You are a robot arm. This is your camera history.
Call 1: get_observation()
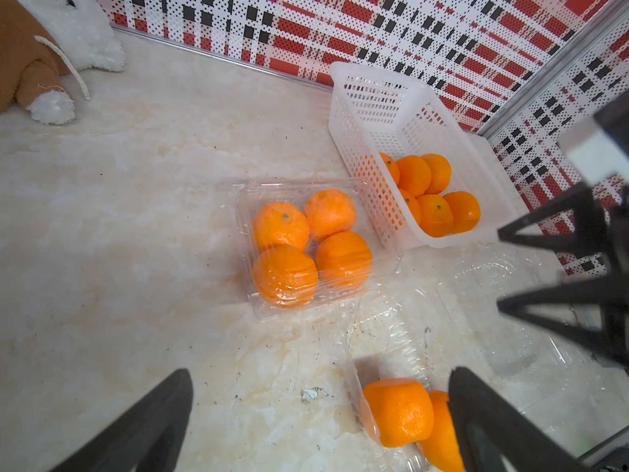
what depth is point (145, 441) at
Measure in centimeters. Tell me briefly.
That's 7.3 centimeters.

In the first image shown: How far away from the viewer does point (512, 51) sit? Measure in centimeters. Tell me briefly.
Estimated at 65.1 centimeters.

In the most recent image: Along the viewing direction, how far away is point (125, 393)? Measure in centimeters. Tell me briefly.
24.1 centimeters.

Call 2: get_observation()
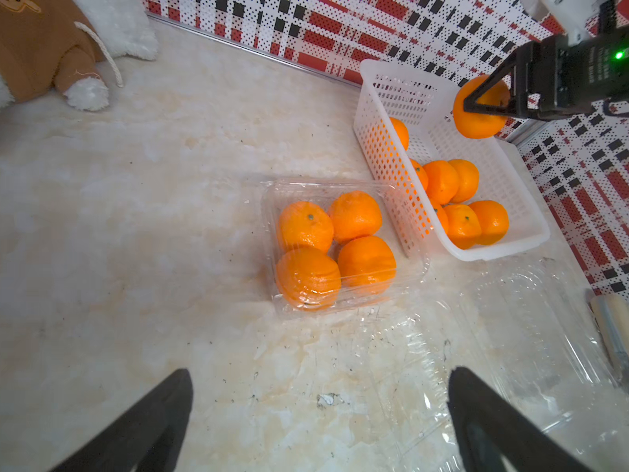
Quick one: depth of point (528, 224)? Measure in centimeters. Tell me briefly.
That's 43.7 centimeters.

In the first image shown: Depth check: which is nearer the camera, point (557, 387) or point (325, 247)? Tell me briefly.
That's point (325, 247).

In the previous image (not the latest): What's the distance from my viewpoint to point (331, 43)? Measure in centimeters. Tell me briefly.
Depth: 57.8 centimeters.

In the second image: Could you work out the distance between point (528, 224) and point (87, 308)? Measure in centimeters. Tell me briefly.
Roughly 60.4 centimeters.

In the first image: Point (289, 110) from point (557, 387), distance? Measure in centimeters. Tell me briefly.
~65.7 centimeters

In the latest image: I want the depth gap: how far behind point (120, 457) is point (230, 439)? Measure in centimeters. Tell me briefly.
Point (230, 439) is 18.3 centimeters farther back.

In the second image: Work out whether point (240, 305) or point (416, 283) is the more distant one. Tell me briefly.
Point (416, 283), I'd say.

